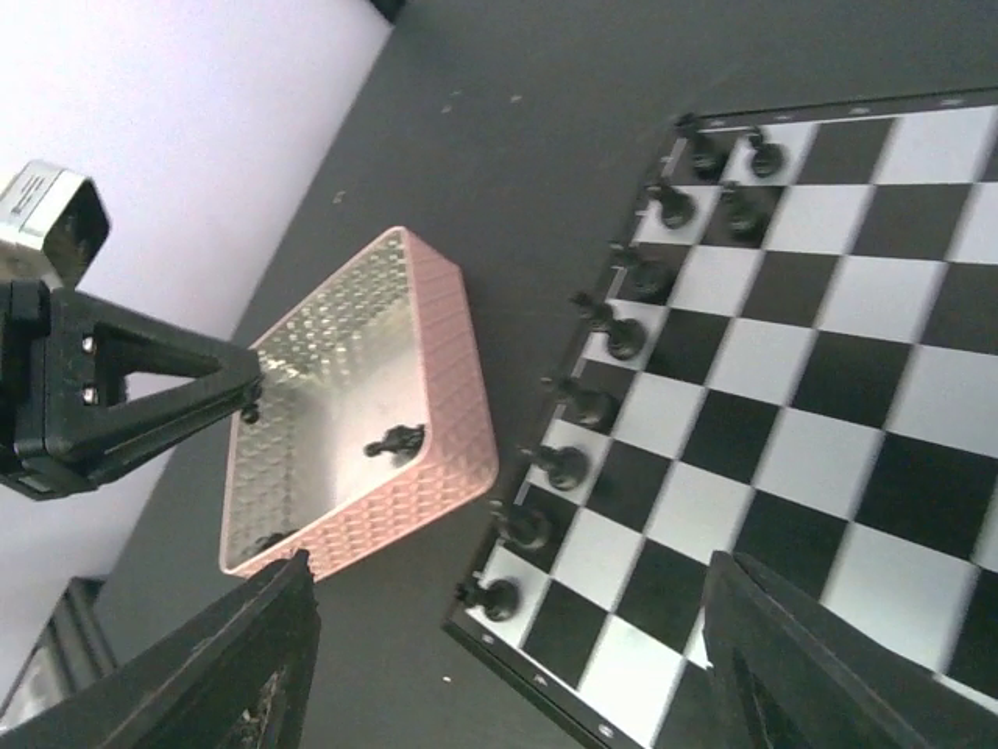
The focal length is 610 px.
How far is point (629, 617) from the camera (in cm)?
22.4
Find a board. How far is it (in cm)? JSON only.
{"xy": [805, 422], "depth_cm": 21.2}
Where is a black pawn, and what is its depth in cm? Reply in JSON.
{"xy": [767, 159], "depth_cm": 25.7}
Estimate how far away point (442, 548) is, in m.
0.317
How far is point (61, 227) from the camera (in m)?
0.253
